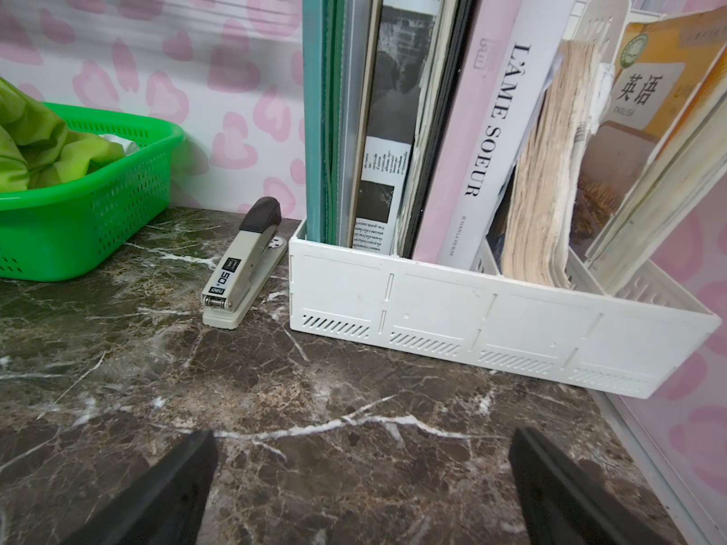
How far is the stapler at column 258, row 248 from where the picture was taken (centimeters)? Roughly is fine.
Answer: Roughly 31 centimeters.
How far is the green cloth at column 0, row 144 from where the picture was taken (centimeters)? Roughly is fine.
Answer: Roughly 22 centimeters.
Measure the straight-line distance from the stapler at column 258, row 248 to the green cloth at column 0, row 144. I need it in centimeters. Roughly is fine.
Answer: Roughly 19 centimeters.
